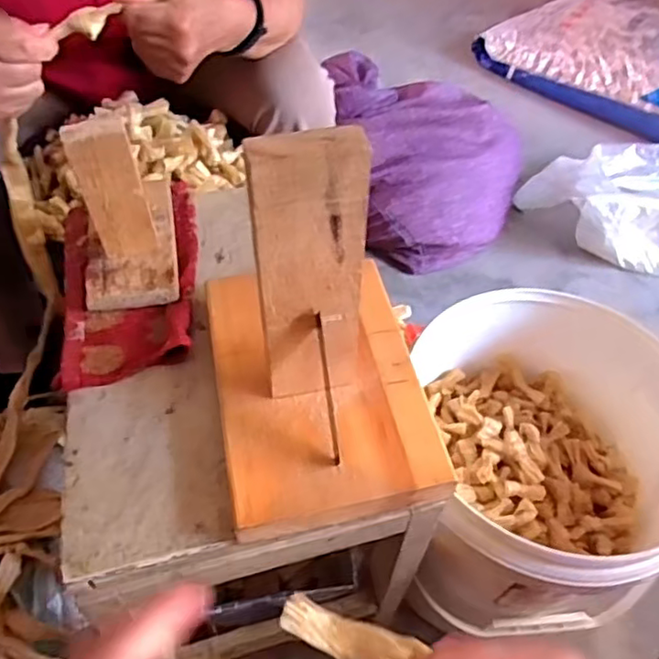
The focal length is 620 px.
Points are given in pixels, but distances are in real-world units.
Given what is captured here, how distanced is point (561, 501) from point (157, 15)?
0.616 meters

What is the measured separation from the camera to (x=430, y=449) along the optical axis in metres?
0.403

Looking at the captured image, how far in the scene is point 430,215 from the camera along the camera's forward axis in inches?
44.03

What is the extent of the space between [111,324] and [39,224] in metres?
0.220

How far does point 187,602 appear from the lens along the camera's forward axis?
0.281 metres

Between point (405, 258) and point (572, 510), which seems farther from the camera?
point (405, 258)

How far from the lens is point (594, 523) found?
662mm

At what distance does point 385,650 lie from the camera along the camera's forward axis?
396 millimetres

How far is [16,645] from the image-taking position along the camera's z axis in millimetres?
601

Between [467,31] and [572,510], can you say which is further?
[467,31]

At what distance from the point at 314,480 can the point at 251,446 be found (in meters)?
0.048

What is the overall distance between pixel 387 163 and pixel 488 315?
491mm

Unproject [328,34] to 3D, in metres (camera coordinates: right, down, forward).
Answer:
(-0.004, -0.921, 1.939)

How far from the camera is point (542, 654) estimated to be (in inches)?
10.55

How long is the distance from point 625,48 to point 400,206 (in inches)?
32.20

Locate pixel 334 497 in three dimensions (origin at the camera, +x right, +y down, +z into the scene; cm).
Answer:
(0.3, 10.3, 38.0)

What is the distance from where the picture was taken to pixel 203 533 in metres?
0.391

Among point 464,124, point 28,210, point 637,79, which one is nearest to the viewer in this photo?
point 28,210

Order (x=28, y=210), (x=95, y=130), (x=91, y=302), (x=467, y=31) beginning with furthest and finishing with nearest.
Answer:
(x=467, y=31)
(x=28, y=210)
(x=91, y=302)
(x=95, y=130)

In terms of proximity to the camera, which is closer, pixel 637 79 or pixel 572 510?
pixel 572 510

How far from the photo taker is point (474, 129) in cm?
112.1

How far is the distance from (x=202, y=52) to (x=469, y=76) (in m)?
1.283

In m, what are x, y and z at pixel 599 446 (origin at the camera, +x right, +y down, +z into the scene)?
(0.314, 0.136, 0.724)
